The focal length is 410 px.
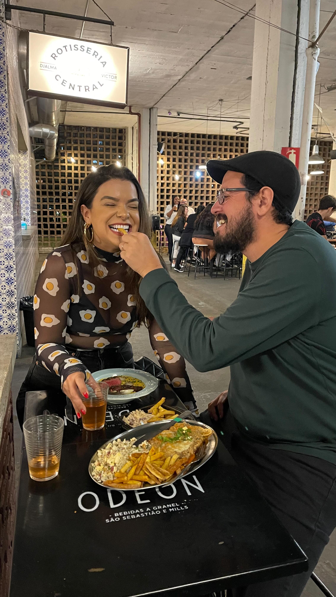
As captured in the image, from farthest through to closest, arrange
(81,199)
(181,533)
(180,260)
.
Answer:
(180,260)
(81,199)
(181,533)

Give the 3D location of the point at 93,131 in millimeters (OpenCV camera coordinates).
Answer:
(-2163, -4877, 11914)

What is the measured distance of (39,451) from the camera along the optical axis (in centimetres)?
89

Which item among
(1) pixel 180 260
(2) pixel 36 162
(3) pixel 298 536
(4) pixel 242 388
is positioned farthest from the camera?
(2) pixel 36 162

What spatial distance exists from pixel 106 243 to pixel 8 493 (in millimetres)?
978

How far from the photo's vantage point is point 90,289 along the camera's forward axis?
165 centimetres

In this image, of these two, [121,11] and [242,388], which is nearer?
[242,388]

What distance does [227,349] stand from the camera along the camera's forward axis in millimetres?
1054

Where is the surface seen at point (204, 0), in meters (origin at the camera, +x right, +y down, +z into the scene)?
(0.43, -3.53, 4.84)

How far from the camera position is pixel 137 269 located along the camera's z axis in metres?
1.23

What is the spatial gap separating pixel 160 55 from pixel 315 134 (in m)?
7.29

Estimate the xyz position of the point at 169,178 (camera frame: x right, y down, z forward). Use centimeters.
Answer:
(5, -367, 1251)

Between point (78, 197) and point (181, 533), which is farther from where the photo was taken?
point (78, 197)

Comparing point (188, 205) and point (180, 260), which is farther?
point (188, 205)

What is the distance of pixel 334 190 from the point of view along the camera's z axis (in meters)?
11.8

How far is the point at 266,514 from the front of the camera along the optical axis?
0.81 m

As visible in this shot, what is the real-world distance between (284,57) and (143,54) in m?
3.55

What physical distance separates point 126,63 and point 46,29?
250cm

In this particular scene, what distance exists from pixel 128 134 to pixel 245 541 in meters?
12.3

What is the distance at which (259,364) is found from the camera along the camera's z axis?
1177mm

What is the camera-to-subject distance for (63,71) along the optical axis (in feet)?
13.4

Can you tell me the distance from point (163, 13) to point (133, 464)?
5.89 metres

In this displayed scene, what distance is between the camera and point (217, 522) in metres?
0.78
